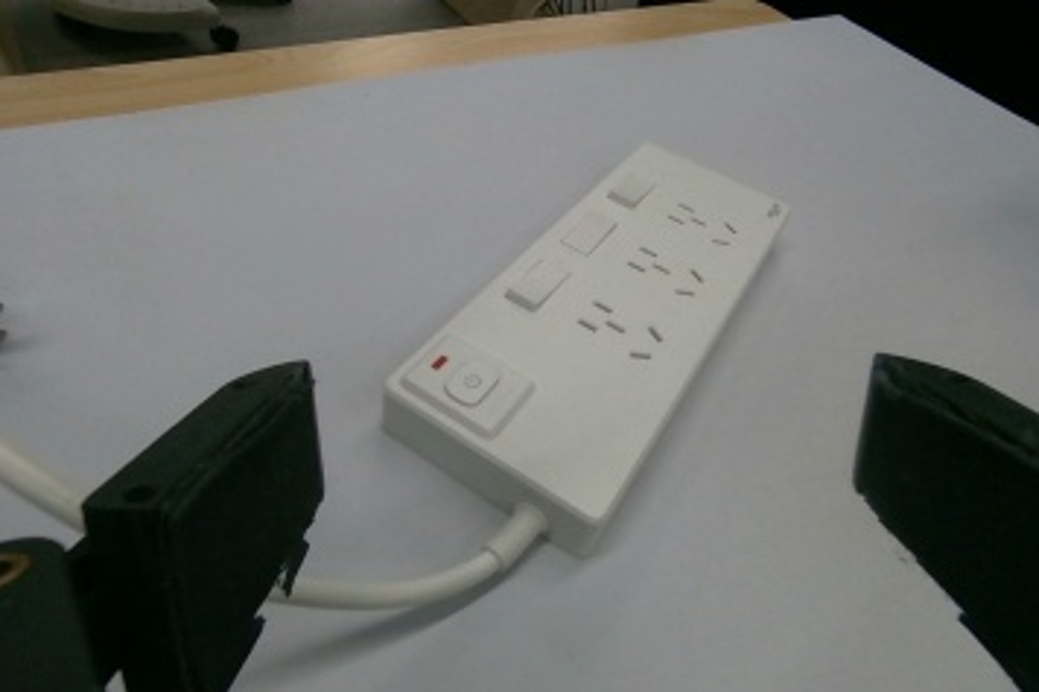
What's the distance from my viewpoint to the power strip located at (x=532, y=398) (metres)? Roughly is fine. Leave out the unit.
0.22

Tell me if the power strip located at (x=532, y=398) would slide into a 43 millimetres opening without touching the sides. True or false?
false

